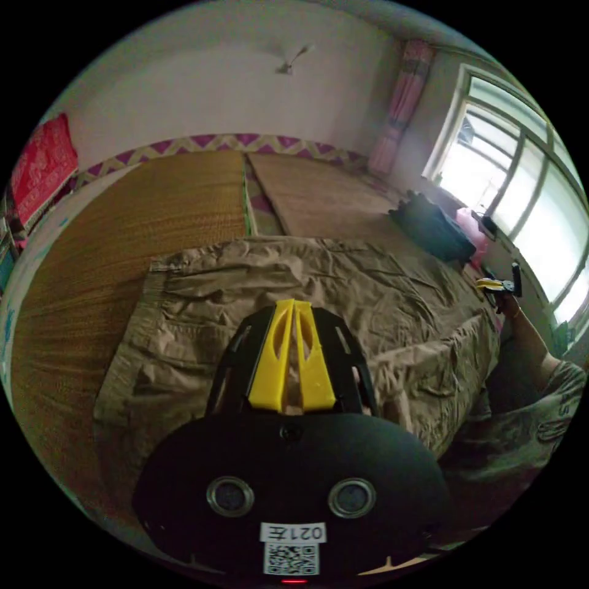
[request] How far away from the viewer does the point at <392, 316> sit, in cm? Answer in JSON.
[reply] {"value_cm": 43.1}
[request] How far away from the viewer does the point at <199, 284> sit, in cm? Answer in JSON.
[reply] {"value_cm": 32.9}
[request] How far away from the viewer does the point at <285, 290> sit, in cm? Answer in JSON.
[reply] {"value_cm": 39.1}
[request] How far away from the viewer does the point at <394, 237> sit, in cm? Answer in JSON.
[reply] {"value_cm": 75.2}
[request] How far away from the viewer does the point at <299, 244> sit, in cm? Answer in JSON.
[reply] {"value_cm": 49.8}
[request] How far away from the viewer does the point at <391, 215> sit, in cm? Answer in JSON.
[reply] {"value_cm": 96.2}
